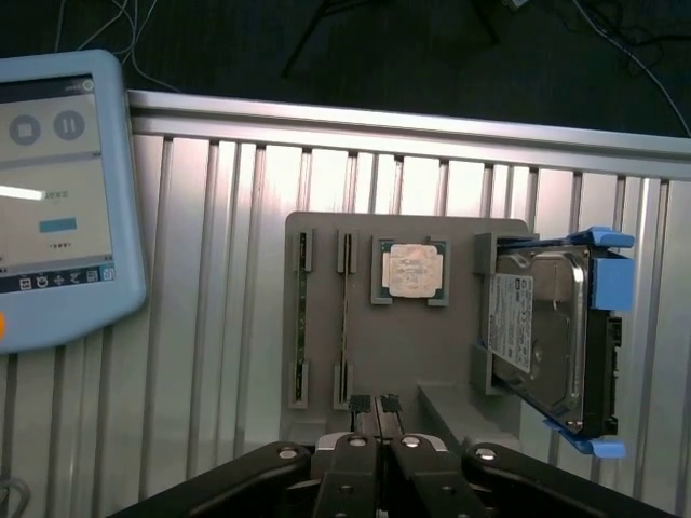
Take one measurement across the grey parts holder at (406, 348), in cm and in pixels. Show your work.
Real size ~ 16.6 cm
Opposite edges: (284, 327), (479, 333)
Apparent size = sqrt((479 - 284)**2 + (333 - 327)**2) = 195 px
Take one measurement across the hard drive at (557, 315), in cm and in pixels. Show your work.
Real size ~ 10.3 cm
Opposite edges: (547, 417), (565, 241)
Apparent size = sqrt((565 - 547)**2 + (417 - 241)**2) = 177 px
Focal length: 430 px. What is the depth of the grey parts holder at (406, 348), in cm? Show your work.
Distance = focal length * real size / apparent size = 430 * 16.6 / 195 = 36.6 cm
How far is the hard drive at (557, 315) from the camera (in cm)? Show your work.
Distance = focal length * real size / apparent size = 430 * 10.3 / 177 = 25.0 cm
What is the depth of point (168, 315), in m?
0.362
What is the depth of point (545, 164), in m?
0.372
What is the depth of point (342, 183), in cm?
36.7
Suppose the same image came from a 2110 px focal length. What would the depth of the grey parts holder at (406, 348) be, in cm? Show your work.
Distance = focal length * real size / apparent size = 2110 * 16.6 / 195 = 179.6 cm
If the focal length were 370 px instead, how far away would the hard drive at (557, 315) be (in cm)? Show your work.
Distance = focal length * real size / apparent size = 370 * 10.3 / 177 = 21.5 cm
